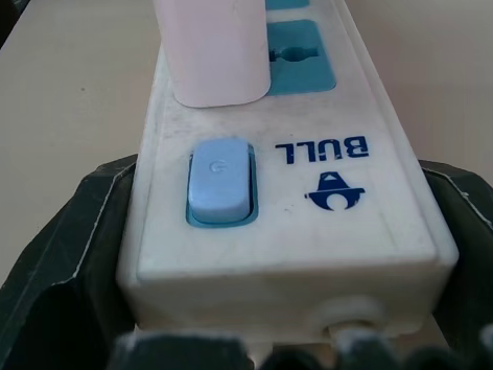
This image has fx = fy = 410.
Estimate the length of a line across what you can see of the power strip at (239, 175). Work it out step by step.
Real size ≈ 5.8 cm
Endpoints: (127, 227), (392, 106)
Size in pixels = √((392 - 127)² + (227 - 106)²) = 291 px
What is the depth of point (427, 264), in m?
0.064
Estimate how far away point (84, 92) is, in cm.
16.2
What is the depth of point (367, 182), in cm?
7.4
